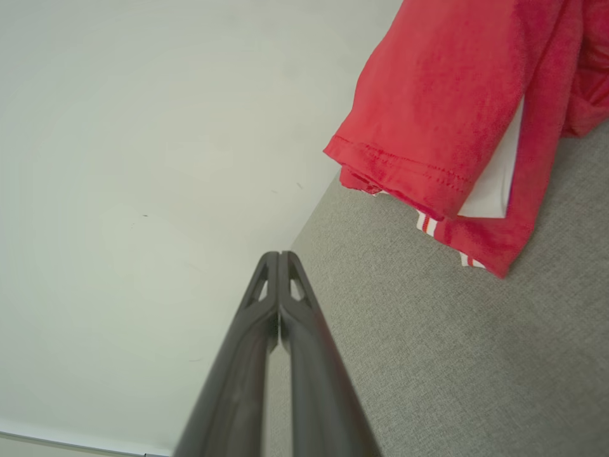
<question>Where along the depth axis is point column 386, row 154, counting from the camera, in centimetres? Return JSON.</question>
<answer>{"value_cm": 18.1}</answer>
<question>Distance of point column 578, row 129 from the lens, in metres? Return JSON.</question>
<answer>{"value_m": 0.145}</answer>
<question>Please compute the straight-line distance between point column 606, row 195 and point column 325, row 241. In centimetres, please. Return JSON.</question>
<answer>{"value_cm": 26.5}</answer>
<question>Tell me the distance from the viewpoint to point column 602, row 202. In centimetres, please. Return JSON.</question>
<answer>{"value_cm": 14.2}</answer>
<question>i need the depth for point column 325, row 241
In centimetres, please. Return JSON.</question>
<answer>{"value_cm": 38.1}</answer>
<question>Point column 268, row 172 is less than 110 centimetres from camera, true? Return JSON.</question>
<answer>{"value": true}</answer>
